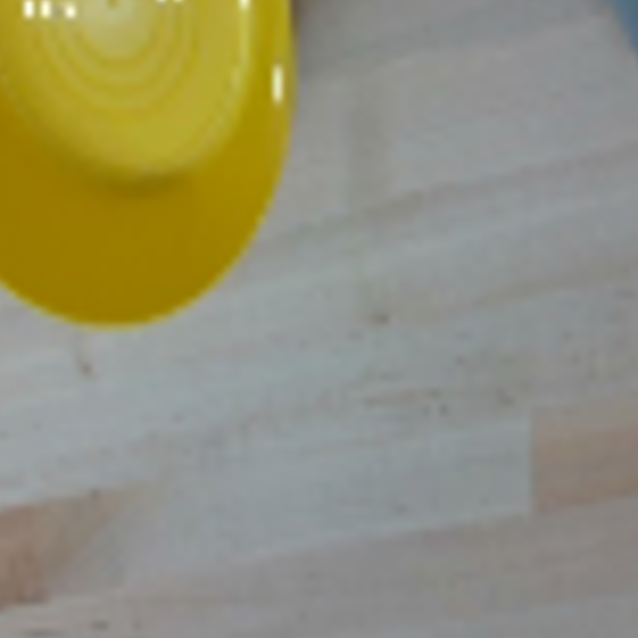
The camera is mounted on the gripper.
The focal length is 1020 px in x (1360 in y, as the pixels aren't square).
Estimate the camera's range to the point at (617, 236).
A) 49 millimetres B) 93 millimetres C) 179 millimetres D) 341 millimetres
D)

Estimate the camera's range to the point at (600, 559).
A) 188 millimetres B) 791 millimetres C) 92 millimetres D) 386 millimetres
D)

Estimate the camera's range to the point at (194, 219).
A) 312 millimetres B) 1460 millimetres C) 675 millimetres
A)

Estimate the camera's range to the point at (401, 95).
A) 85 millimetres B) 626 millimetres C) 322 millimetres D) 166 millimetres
C)

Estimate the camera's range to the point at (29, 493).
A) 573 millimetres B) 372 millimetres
B)

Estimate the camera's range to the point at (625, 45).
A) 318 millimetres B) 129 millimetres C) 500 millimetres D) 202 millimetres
A)

